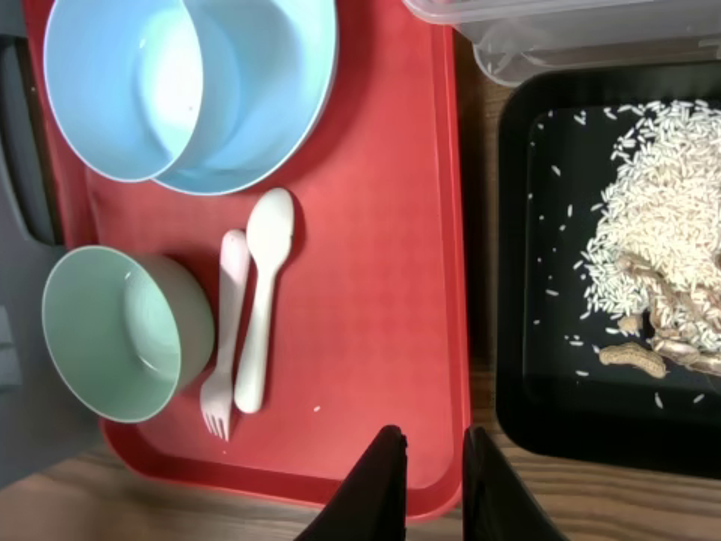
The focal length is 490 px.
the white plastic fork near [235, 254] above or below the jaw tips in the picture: above
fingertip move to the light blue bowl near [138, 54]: left: 0.20 m, then up: 0.07 m, then forward: 0.28 m
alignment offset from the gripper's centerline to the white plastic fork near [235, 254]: left: 0.13 m, then down: 0.05 m
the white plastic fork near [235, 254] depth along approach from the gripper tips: 0.22 m
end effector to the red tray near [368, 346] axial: 0.19 m
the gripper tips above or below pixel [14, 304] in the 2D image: below
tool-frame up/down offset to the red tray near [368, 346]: down: 0.10 m
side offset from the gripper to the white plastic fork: left: 0.13 m
